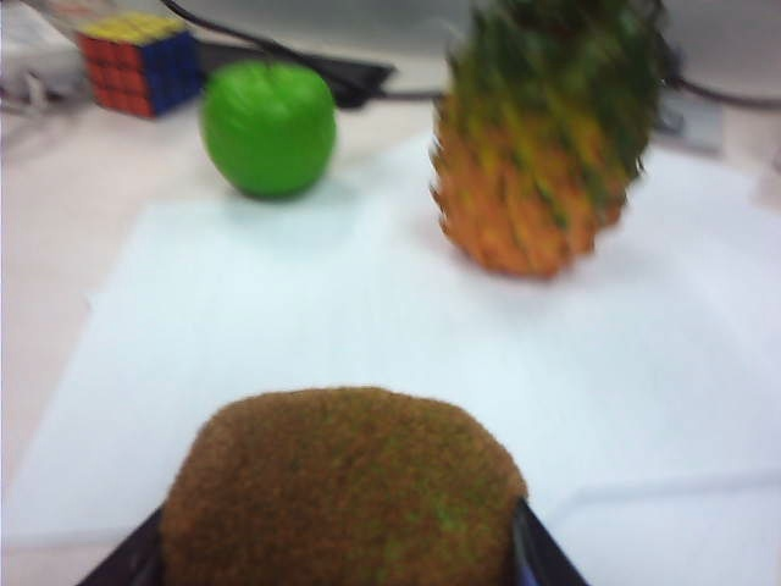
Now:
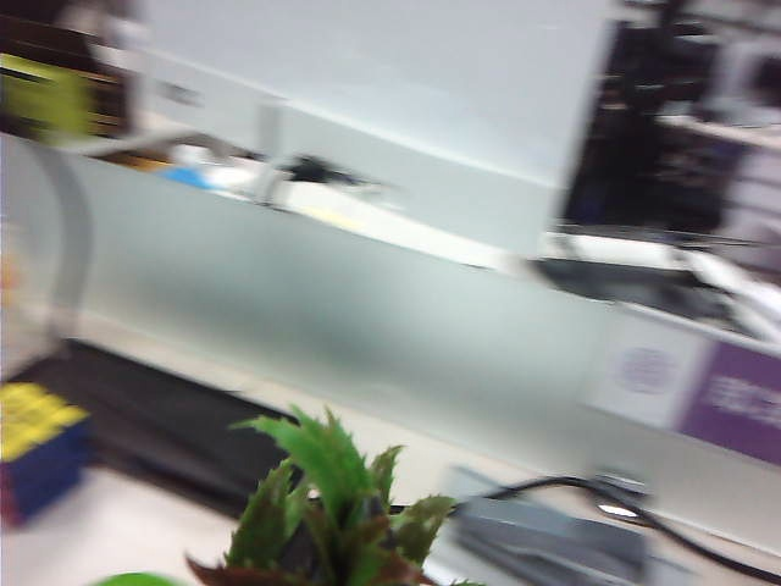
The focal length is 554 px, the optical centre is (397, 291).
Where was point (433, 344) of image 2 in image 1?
out of view
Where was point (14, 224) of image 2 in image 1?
out of view
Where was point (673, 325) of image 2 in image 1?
out of view
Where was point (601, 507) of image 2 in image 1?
hidden
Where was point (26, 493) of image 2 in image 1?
[156, 85]
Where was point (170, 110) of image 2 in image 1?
out of view
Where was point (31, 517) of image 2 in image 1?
[163, 111]
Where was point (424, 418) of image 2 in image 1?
hidden
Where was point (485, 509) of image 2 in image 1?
hidden
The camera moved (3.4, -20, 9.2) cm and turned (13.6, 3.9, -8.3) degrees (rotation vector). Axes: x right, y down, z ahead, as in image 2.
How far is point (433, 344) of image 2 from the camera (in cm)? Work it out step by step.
In image 1: out of view, so can't triangulate
Estimated depth ~ 44.7 cm
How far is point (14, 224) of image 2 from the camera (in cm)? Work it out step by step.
In image 1: out of view, so can't triangulate
Estimated depth ~ 46.3 cm
